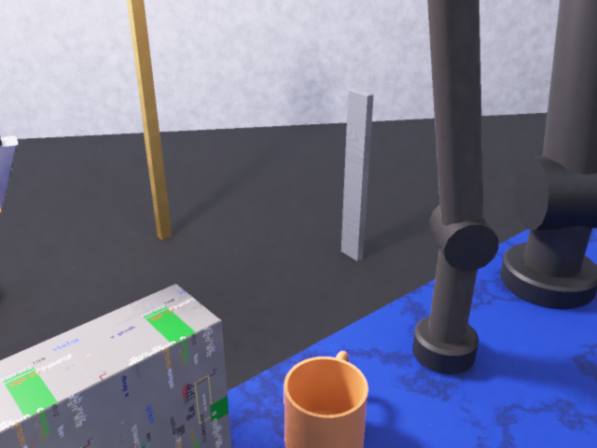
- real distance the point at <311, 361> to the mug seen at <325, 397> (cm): 5
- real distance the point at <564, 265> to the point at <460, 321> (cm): 22
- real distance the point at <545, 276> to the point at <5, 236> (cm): 234
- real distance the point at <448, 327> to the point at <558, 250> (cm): 22
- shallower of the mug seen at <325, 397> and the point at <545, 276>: mug seen at <325, 397>
